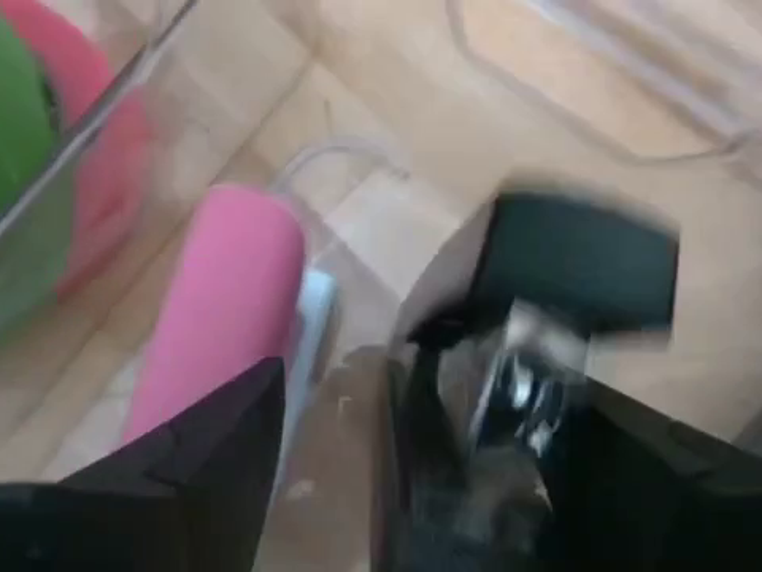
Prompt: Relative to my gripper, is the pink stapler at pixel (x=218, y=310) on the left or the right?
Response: Left.

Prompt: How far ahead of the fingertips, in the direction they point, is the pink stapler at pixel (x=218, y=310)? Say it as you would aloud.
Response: Nine millimetres.

